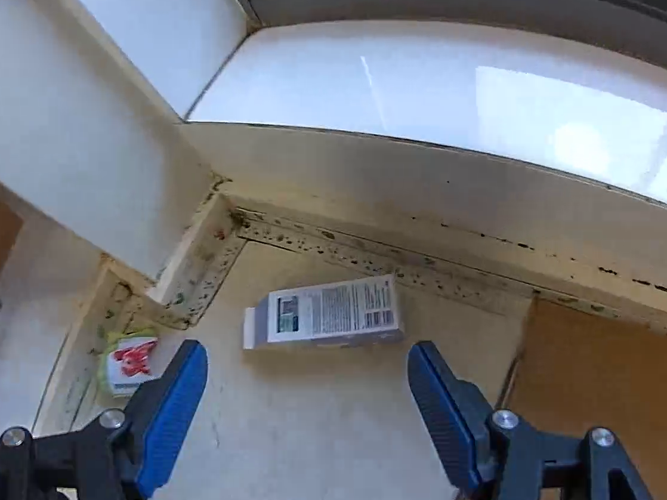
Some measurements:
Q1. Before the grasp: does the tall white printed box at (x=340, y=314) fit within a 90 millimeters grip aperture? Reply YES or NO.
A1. YES

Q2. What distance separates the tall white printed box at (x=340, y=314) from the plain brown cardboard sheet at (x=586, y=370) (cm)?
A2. My estimate is 16.8 centimeters.

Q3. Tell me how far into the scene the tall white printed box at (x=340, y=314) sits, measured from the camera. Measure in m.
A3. Roughly 0.226 meters from the viewpoint.

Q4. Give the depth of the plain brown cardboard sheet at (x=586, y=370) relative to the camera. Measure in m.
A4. 0.171 meters from the camera.

